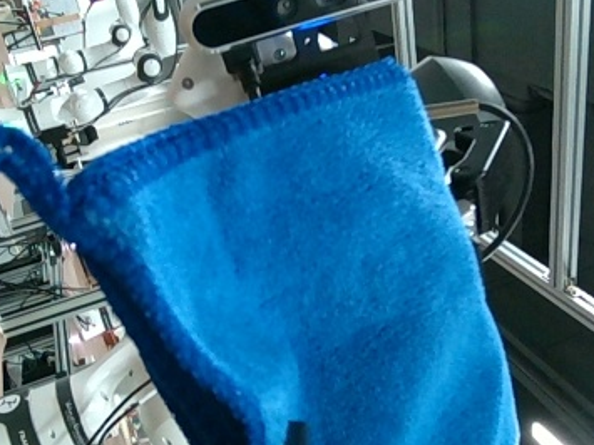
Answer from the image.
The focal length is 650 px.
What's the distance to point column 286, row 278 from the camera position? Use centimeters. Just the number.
16.1

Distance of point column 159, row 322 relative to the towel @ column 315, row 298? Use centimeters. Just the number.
4.6

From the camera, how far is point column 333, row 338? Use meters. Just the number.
0.165

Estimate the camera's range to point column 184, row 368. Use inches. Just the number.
5.2

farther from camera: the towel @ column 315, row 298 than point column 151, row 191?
yes

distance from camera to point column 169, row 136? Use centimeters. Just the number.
14.7

